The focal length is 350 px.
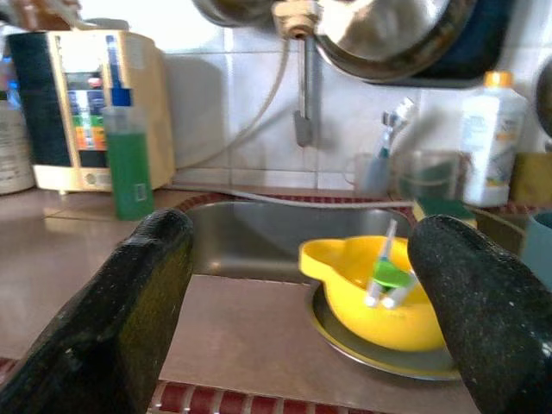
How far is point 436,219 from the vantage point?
9.6cm

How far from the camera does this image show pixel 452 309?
0.262 ft

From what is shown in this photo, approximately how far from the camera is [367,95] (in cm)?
68.5

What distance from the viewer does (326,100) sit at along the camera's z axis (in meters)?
0.698

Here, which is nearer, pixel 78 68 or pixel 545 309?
pixel 545 309

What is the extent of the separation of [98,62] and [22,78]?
0.155 meters

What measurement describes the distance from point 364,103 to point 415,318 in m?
0.558

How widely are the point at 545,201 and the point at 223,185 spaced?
64.8 centimetres

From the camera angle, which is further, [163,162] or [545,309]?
[163,162]

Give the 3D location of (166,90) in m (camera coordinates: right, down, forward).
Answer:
(-0.234, -0.248, 0.740)

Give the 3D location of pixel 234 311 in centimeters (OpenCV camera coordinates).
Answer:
(-3.8, 9.5, 31.3)

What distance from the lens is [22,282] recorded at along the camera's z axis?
36.4cm

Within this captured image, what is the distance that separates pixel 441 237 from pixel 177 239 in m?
0.067

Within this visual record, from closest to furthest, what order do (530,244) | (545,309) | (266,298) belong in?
(545,309)
(530,244)
(266,298)

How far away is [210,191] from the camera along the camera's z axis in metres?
0.713

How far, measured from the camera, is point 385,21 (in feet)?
1.902

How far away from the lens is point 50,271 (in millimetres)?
386

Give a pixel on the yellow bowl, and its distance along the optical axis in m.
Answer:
(358,318), 0.231 m
